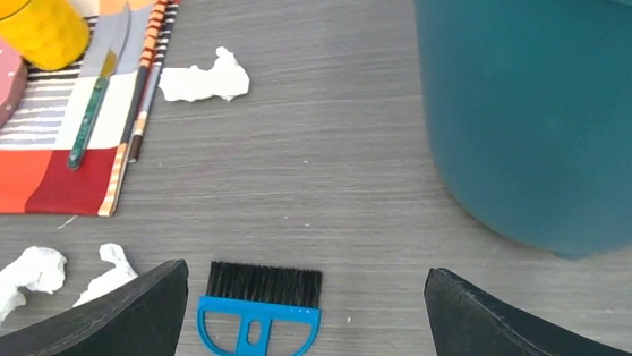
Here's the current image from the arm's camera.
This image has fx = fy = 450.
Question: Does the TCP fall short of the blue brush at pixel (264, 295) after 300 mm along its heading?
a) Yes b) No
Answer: b) No

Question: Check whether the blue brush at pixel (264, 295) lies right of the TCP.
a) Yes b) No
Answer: b) No

